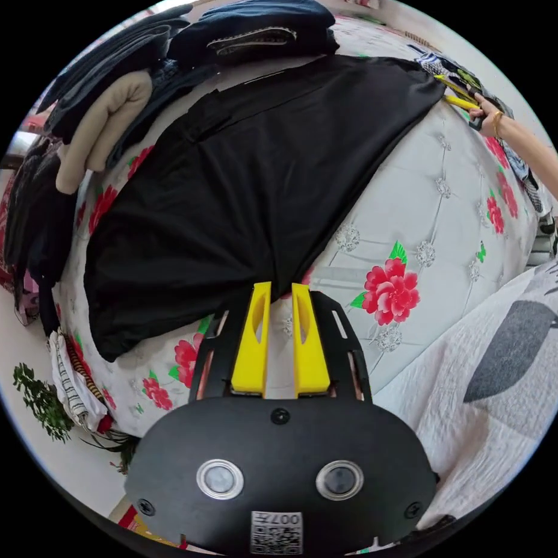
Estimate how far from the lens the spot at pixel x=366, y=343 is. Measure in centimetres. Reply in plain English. From the viewpoint of this photo, the spot at pixel x=366, y=343 is 16.8 centimeters away.
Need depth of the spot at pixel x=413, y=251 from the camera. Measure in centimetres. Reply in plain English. The distance from the camera to the spot at pixel x=413, y=251 is 17.4 centimeters.
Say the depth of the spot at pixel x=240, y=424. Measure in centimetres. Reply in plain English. The spot at pixel x=240, y=424 sits 4.1 centimeters from the camera.
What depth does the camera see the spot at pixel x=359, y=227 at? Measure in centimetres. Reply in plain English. The distance from the camera to the spot at pixel x=359, y=227 is 19.0 centimeters.
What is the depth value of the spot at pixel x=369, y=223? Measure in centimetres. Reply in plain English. Along the camera's viewing axis, the spot at pixel x=369, y=223 is 18.8 centimeters out.
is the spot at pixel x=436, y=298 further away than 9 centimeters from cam Yes.
